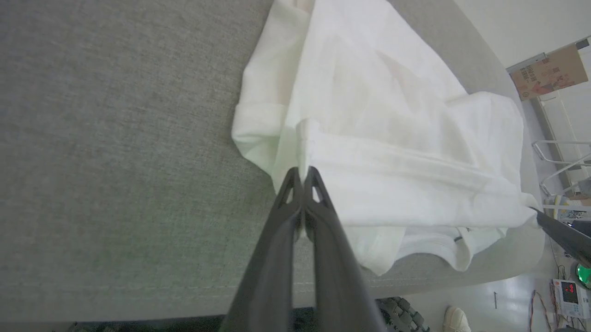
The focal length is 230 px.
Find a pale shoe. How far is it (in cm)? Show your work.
Location: (455, 319)
Opposite edges: (443, 318), (467, 318)
Size in pixels = 467 - 443 = 24 px
Actual size ≈ 9.8 cm
Distance = focal length * actual size / size in pixels = 230 * 9.8 / 24 = 93.9 cm
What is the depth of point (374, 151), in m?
0.177
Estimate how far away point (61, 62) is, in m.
0.100
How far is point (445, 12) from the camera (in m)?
0.312
